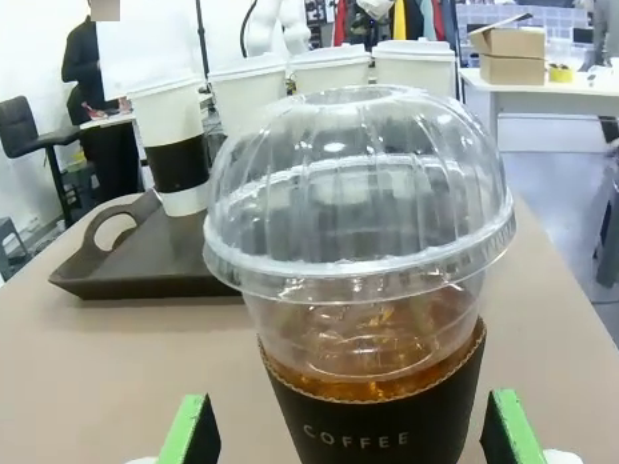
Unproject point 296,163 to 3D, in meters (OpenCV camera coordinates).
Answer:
(-0.003, -0.017, 0.119)

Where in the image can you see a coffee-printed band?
[376,438]

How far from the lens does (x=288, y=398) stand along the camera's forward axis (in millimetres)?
146

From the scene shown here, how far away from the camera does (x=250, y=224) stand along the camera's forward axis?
0.120 metres

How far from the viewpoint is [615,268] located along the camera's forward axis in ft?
5.693

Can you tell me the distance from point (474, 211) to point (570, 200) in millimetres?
2980

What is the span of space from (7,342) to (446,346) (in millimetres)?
408

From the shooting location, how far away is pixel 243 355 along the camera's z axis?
1.059ft

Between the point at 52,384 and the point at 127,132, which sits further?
the point at 127,132

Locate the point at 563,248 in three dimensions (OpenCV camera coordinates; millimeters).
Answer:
(1225, 68, 2124)

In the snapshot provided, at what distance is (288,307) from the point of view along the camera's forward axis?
0.395 ft

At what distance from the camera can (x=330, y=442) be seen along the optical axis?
143 mm

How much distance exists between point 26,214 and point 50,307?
310.2 centimetres

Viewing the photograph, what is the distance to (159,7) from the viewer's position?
7.541 feet

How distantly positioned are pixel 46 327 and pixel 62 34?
11.512 feet

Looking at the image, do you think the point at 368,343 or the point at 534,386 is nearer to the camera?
the point at 368,343

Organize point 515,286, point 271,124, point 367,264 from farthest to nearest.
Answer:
point 515,286 → point 271,124 → point 367,264

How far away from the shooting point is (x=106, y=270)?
47.3 centimetres
